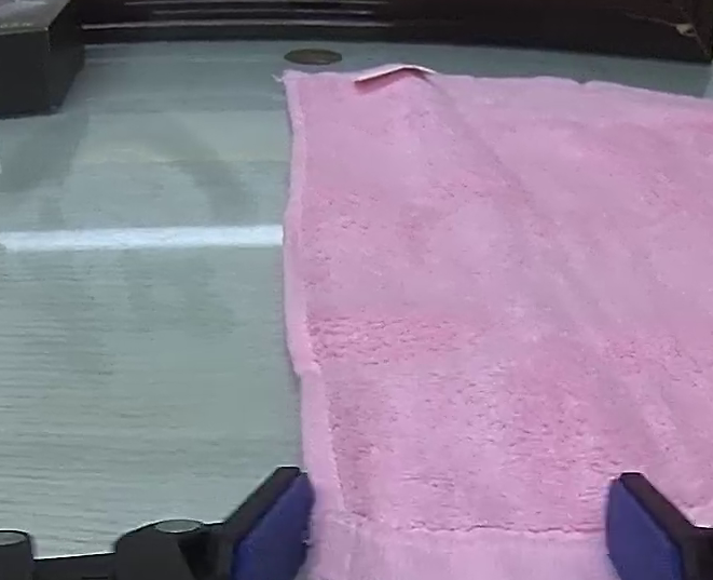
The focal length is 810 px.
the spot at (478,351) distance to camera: 21.5 cm
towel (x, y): (619,324)
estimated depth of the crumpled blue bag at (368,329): not in the image
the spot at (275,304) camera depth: 25.1 cm
